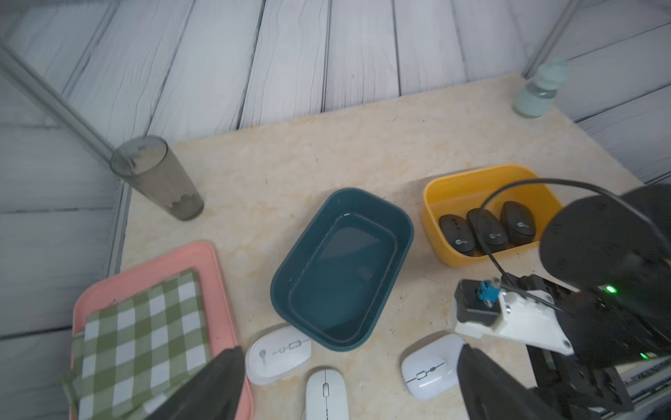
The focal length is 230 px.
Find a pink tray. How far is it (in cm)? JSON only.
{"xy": [196, 256], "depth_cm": 42.4}
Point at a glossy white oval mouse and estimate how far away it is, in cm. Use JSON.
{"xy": [325, 390], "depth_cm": 31.7}
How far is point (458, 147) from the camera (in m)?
0.567
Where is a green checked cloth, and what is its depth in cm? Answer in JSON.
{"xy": [143, 349], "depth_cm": 33.6}
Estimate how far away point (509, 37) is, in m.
0.689
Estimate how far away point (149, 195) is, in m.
0.389
